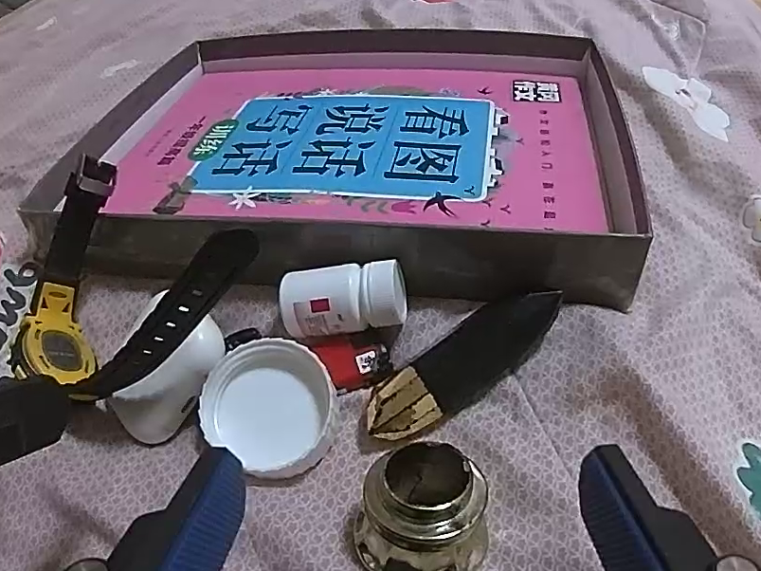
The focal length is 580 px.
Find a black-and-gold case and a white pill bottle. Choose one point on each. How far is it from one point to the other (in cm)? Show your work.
Black-and-gold case: pixel (467, 364), depth ~ 20.8 cm
White pill bottle: pixel (342, 298), depth ~ 21.8 cm
Offset in the image plane ~ 5.2 cm
Depth offset = 21.8 - 20.8 = 1.0 cm
Straight-line distance = sqrt(offset in the image plane**2 + depth offset**2) = sqrt(5.2**2 + 1.0**2) = 5.3 cm
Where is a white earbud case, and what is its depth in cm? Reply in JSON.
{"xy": [167, 387], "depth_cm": 20.2}
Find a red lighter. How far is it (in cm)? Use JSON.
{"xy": [352, 364], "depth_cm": 22.4}
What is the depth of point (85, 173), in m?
0.220
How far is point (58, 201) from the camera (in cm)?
28.0
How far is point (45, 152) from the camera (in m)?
0.348
